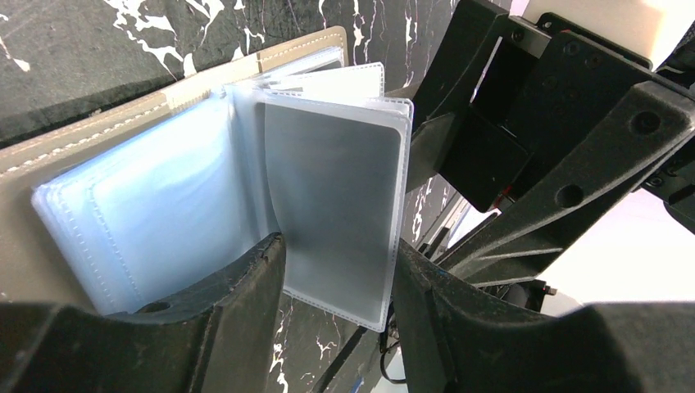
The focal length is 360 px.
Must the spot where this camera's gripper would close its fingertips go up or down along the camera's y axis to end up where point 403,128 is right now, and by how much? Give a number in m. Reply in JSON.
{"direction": "up", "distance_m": 0.038}

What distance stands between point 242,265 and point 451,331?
2.53 inches

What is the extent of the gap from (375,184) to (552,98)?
3.72 inches

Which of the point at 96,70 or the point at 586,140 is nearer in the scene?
the point at 96,70

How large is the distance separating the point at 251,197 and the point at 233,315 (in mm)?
66

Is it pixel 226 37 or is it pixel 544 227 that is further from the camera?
pixel 544 227

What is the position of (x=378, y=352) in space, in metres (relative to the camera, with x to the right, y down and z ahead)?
(0.043, 0.176, 0.408)

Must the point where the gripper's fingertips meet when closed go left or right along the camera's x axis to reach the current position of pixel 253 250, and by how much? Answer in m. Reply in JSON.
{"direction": "left", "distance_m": 0.027}

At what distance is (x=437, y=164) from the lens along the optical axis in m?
0.20

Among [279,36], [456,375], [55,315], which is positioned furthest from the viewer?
[279,36]

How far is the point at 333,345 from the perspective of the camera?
28.5cm

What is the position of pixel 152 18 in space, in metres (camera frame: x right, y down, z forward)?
(-0.053, -0.051, 0.099)

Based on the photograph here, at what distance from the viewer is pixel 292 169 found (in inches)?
5.00

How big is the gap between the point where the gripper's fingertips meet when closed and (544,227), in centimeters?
9.7

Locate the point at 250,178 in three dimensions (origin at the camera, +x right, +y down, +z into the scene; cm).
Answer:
(-3.4, -0.8, 13.4)

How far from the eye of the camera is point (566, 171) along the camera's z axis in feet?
0.44

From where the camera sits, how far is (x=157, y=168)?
0.10 meters

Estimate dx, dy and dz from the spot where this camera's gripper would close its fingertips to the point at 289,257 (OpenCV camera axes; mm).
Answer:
(-19, 7, 1)

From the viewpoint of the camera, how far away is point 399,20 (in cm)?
22.1

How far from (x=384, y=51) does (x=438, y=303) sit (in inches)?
7.11

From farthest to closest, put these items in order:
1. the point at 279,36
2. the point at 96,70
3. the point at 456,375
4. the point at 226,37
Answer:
the point at 279,36
the point at 226,37
the point at 96,70
the point at 456,375

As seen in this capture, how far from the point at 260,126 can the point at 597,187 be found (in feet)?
0.40

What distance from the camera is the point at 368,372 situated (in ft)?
1.30

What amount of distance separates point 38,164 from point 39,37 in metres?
0.03

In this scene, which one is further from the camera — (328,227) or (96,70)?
(328,227)

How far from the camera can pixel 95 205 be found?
0.286 ft

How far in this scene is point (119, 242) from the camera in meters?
0.09
